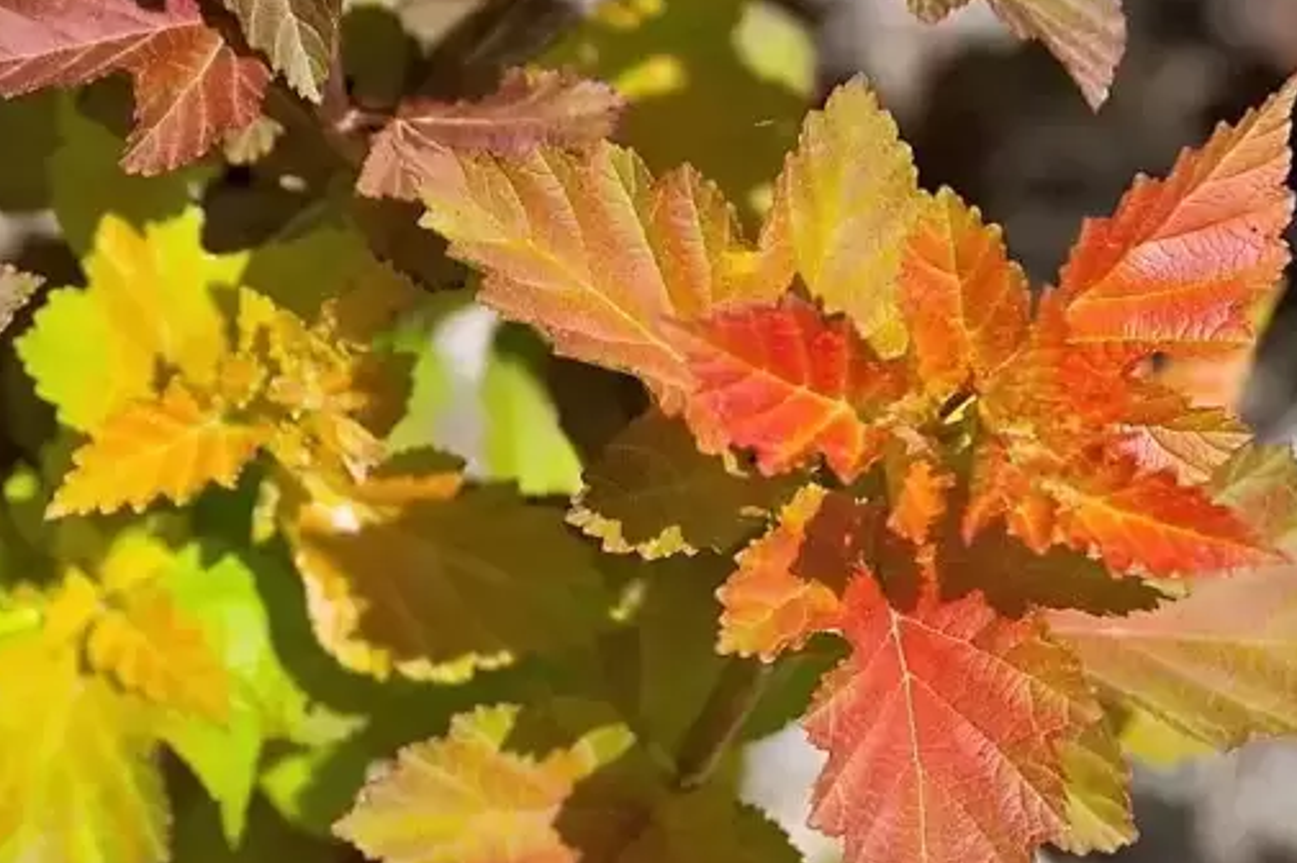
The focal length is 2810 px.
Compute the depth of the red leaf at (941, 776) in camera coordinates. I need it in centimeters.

29.5

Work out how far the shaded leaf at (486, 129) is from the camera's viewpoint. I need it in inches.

13.2

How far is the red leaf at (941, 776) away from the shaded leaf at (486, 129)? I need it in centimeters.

9.7

